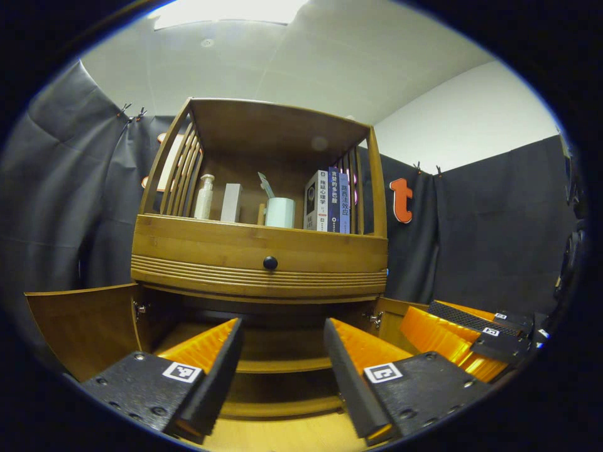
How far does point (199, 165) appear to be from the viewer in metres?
0.69

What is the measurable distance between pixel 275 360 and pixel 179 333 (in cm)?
30.1

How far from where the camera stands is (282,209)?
518 millimetres

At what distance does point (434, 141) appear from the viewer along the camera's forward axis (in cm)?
123.3

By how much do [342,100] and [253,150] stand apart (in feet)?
5.67

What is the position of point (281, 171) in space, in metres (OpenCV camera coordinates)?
(-0.076, -0.247, 0.767)

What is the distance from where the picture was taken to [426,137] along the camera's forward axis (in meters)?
1.31

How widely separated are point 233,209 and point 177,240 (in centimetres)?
32.9

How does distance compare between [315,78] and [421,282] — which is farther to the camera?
[315,78]

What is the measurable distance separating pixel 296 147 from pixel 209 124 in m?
0.33

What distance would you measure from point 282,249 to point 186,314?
0.53 metres

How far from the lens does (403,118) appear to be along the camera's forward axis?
5.302ft

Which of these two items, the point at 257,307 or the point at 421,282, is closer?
the point at 257,307

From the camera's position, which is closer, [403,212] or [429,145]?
[403,212]

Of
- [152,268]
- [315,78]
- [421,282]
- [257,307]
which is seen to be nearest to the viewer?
[152,268]

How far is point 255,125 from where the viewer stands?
57.7cm

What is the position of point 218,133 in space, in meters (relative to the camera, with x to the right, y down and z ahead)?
(-0.292, -0.381, 0.608)

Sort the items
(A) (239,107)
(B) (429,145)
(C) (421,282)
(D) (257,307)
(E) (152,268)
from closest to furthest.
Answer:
1. (E) (152,268)
2. (A) (239,107)
3. (D) (257,307)
4. (C) (421,282)
5. (B) (429,145)

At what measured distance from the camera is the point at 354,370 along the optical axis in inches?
2.88

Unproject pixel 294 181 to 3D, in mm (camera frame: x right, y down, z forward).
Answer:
(-24, -198, 772)

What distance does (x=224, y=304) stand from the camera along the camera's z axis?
2.006 ft

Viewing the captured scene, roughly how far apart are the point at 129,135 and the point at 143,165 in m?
0.24

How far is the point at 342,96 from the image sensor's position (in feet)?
5.61
